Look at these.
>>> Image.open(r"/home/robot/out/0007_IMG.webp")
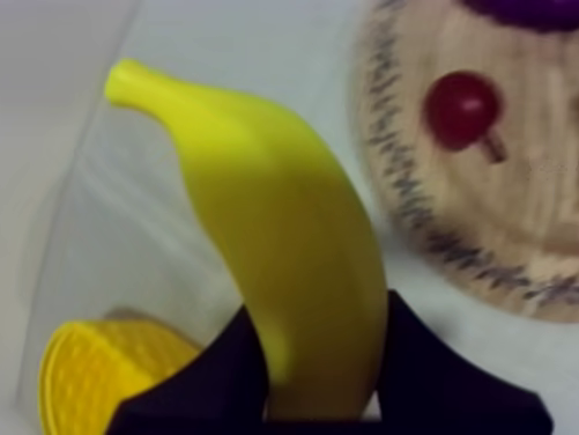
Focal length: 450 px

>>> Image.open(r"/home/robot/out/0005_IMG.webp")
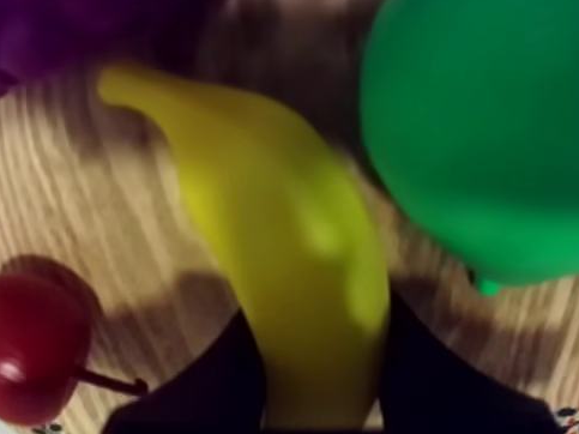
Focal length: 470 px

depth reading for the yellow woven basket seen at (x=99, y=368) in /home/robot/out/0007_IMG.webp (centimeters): 41.5
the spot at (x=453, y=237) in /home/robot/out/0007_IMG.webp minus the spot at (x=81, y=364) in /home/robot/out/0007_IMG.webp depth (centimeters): -8.3
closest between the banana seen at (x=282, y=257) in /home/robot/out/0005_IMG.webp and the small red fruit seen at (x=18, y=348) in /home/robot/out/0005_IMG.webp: banana
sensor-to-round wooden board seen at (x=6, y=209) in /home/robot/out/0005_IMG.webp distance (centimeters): 13.9
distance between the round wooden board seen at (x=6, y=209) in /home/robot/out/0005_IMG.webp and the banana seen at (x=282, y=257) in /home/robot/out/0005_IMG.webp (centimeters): 10.9
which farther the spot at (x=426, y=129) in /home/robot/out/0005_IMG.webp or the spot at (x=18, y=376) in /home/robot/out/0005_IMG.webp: spot at (x=18, y=376) in /home/robot/out/0005_IMG.webp
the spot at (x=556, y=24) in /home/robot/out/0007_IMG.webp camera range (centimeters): 25.8
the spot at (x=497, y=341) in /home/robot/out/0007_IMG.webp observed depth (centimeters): 30.9
